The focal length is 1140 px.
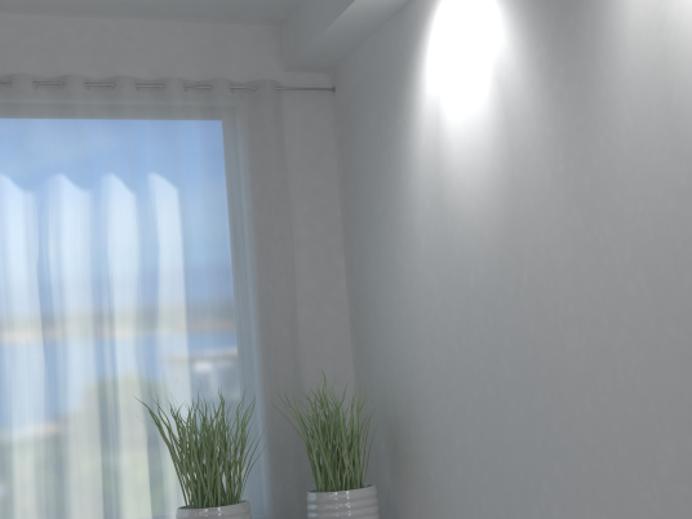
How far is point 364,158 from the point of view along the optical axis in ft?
22.3

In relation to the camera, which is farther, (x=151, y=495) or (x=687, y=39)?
(x=151, y=495)

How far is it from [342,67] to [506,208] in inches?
92.3

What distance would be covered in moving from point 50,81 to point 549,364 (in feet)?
11.6

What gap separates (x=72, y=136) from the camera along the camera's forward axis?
22.0ft

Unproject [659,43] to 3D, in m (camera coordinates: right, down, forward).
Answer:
(1.10, -0.76, 3.94)

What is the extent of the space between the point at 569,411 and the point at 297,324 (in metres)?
2.68

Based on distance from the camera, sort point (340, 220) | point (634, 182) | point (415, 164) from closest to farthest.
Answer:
point (634, 182)
point (415, 164)
point (340, 220)

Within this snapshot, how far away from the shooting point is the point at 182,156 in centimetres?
687

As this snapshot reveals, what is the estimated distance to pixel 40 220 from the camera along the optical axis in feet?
21.6

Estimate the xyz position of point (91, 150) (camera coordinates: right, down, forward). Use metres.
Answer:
(-1.45, -0.63, 6.71)

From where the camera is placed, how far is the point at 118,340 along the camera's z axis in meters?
6.68

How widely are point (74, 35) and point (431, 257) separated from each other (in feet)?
8.51

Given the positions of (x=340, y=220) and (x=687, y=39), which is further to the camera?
(x=340, y=220)

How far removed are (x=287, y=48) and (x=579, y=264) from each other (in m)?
3.23

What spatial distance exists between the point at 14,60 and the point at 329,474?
297 centimetres

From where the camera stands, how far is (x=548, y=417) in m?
4.82

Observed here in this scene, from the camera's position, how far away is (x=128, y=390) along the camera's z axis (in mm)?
6629

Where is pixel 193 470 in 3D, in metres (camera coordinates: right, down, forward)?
(-0.80, 1.11, 6.15)

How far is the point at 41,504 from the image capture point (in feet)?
20.9

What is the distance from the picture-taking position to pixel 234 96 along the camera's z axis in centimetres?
707

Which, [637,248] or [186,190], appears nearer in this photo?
[637,248]

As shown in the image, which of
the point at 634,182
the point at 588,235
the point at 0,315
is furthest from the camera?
the point at 0,315
